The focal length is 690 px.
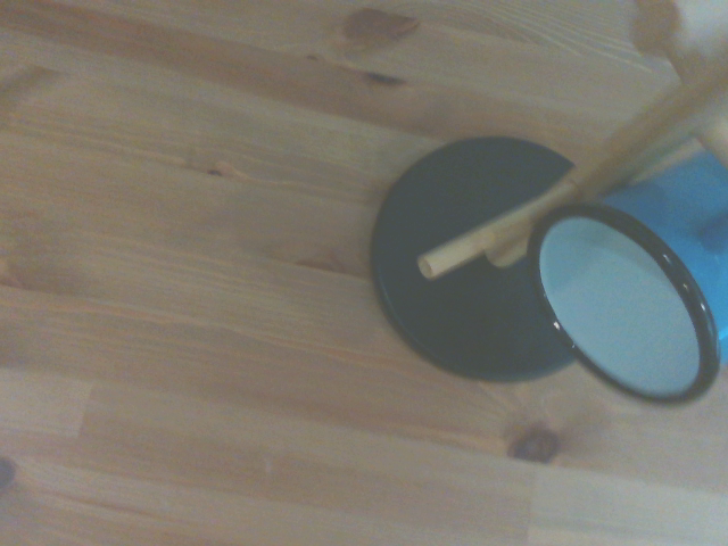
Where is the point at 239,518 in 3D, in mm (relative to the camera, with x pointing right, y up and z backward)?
(-66, -130, -378)

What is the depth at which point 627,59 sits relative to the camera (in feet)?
1.537

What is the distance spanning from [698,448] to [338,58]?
32.7cm

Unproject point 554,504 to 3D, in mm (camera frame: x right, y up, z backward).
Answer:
(110, -127, -394)

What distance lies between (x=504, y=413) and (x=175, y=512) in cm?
19.2

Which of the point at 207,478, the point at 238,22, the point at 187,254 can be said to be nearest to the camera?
the point at 207,478

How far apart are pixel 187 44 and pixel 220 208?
0.112 meters

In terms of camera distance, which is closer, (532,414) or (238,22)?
(532,414)

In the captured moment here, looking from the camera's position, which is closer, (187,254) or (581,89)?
(187,254)

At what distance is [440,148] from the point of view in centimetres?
42.9

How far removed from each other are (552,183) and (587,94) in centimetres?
7.8

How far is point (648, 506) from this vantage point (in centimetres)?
39.8

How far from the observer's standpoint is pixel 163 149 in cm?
42.4

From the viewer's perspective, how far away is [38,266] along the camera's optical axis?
1.315ft

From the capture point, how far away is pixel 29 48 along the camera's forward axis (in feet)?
1.419

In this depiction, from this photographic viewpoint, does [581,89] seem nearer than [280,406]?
No

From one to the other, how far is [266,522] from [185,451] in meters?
0.059

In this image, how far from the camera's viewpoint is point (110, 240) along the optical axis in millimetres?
408

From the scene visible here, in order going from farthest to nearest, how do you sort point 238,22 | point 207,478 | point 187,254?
1. point 238,22
2. point 187,254
3. point 207,478

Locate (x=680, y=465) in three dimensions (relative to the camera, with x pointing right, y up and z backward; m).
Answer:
(0.187, -0.108, -0.406)

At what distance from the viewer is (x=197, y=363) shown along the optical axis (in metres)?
0.395

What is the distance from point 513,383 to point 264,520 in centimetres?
16.2

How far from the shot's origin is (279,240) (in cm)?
41.7
